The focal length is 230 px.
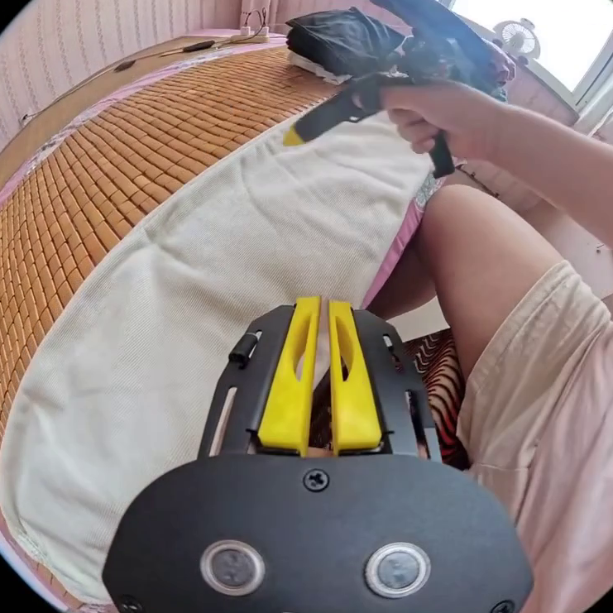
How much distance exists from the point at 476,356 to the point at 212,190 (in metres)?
0.390

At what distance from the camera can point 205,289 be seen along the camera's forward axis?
0.232 m

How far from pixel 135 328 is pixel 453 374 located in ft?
1.222

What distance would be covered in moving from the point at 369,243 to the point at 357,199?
0.221 feet

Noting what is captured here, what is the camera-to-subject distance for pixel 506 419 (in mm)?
161

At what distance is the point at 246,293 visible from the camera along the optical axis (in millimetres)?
235

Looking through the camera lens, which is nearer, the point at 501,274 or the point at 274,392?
the point at 274,392

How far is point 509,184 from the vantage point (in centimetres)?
110.8

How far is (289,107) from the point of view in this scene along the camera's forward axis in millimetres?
399

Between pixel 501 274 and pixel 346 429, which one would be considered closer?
pixel 346 429

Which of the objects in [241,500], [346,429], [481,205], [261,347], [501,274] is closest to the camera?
[241,500]

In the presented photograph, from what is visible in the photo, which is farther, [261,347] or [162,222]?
[162,222]

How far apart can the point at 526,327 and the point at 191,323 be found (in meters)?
0.345

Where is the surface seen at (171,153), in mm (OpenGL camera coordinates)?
(-251, 272, -330)

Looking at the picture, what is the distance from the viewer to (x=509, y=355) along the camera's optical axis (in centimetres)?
18.1

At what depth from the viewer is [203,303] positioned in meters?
0.228

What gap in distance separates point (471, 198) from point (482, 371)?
27.5 cm

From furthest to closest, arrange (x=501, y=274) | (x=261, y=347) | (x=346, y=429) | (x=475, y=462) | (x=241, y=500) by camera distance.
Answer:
(x=501, y=274) > (x=475, y=462) > (x=261, y=347) > (x=346, y=429) > (x=241, y=500)

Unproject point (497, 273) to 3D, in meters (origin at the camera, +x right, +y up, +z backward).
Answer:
(0.233, 0.039, -0.223)

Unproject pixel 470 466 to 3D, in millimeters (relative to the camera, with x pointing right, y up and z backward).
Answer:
(193, -198, -199)

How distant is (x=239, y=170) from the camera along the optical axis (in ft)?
0.942

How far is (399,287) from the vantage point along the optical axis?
498mm

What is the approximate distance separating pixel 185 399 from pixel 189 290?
0.109 metres
